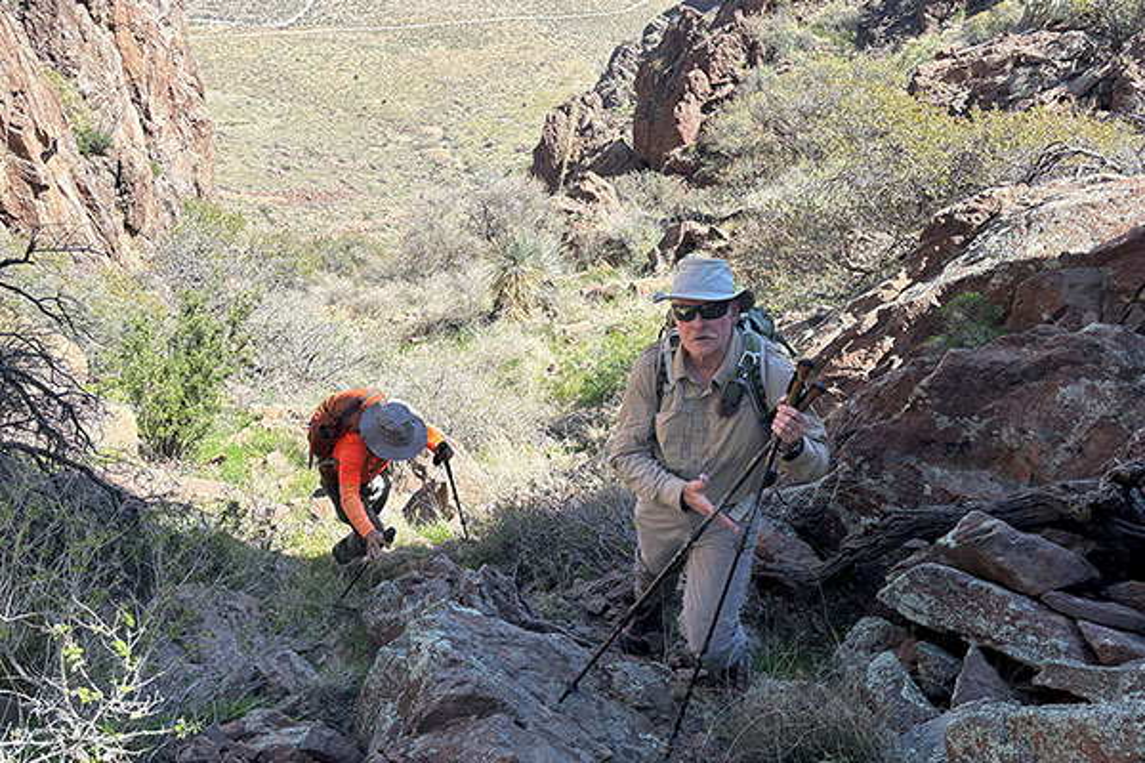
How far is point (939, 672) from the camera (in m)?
2.913
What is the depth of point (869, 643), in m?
3.291
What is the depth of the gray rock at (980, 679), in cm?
266.0
